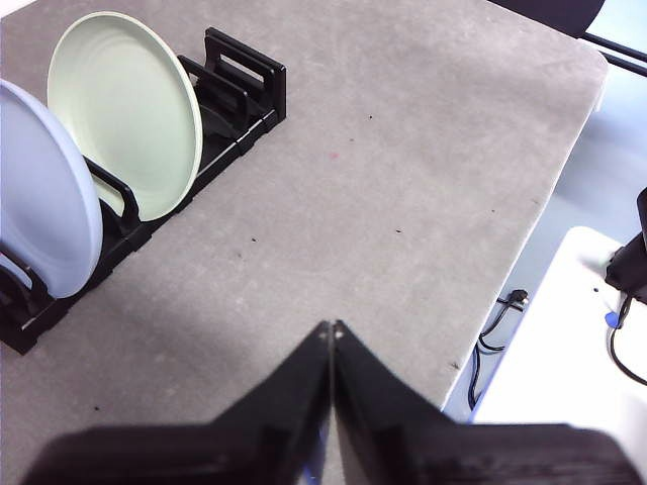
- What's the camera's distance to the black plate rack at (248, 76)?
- Around 58.3 cm.
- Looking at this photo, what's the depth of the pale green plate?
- The pale green plate sits about 47.2 cm away.
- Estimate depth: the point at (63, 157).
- Depth: 37.2 cm.
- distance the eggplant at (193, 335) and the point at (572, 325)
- The camera can't see the eggplant from here.
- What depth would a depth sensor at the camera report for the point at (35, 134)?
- Somewhere near 37.9 cm.
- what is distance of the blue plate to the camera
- Maybe 40.8 cm.
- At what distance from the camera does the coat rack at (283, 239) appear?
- No coat rack in view, so I can't say.
